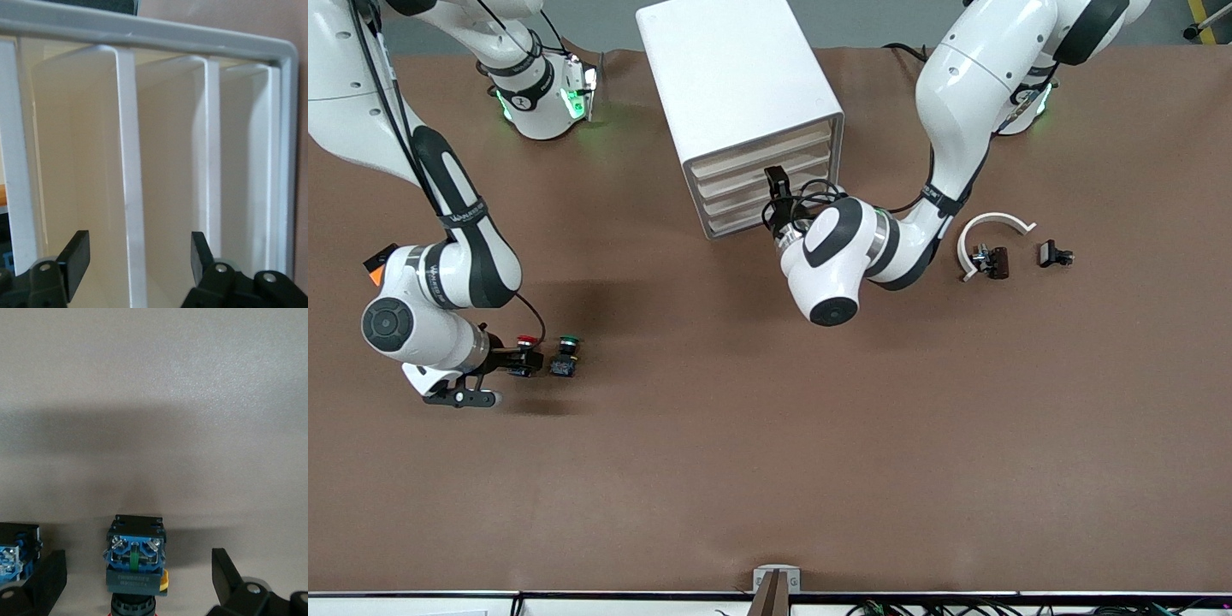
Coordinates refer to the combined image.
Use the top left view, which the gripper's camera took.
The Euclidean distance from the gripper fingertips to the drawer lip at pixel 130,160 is 6.0 centimeters.
